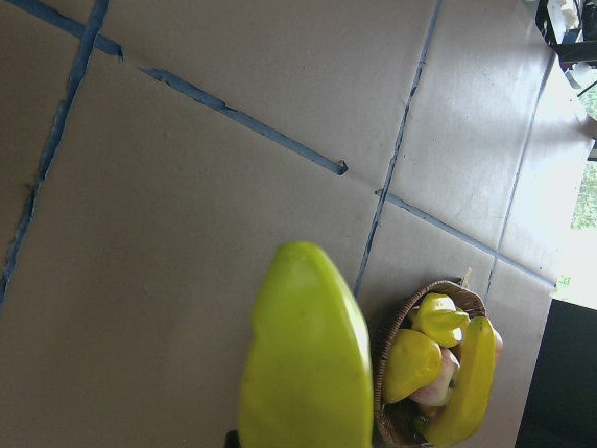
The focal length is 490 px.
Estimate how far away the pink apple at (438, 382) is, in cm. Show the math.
Physical size ≈ 7.1 cm
Edge pixels: (425, 404), (455, 358)
Size in pixels = √((455 − 425)² + (404 − 358)²) = 55 px
Distance from the camera = focal length × physical size ÷ size in pixels = 490 × 7.1 ÷ 55 = 63.3 cm
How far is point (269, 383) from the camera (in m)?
0.131
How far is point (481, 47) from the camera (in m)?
0.724
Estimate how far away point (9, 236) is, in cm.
31.5
